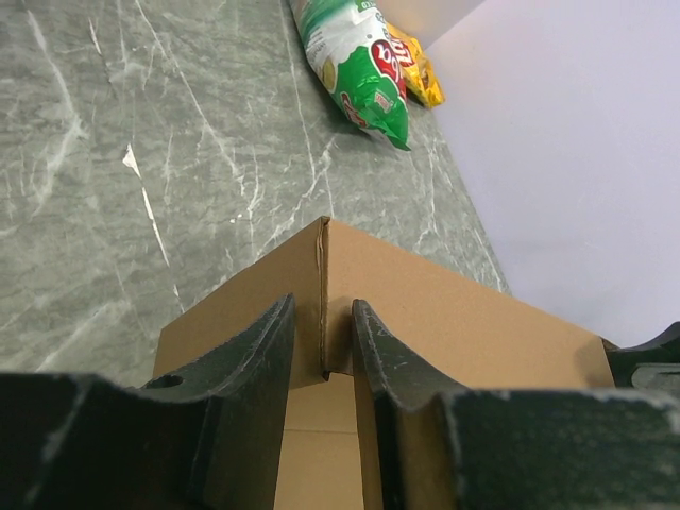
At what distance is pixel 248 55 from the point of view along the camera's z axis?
1.497 ft

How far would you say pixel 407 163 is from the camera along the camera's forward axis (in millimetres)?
631

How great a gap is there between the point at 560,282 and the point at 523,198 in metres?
0.160

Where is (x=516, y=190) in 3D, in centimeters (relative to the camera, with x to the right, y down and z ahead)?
(32.0, -12.0, 74.3)

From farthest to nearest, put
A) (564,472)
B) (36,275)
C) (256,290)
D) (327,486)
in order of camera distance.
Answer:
(327,486), (36,275), (256,290), (564,472)

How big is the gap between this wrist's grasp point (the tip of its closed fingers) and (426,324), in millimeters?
52

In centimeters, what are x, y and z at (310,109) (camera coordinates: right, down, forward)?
(-3.4, -17.9, 50.3)

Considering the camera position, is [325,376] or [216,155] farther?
[216,155]

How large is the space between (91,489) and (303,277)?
12.6 centimetres

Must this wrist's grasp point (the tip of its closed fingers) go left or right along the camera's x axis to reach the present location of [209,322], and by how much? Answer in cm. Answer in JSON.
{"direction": "left", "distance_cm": 6.3}

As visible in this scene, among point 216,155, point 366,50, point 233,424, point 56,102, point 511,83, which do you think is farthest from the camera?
point 511,83

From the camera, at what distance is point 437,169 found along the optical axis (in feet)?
2.306

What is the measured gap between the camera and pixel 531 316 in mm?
245

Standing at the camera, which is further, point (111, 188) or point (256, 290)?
point (111, 188)

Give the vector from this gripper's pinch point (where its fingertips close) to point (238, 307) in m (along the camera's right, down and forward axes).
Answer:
(-0.042, 0.006, 0.052)

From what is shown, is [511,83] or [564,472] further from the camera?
[511,83]

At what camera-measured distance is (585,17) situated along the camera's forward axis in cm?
64.5

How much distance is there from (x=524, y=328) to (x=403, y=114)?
37.4cm

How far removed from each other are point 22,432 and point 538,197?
2.604 ft

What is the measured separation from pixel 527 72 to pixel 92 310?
746mm

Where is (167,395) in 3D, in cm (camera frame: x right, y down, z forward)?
(-2.7, 2.2, 6.5)

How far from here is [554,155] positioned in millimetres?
697

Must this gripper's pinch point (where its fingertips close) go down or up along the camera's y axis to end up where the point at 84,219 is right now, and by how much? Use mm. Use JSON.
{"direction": "up", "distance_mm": 43}

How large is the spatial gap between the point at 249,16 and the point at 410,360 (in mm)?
512

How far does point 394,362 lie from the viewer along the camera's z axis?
0.289ft

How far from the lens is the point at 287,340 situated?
0.128m

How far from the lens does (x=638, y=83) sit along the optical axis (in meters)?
0.615
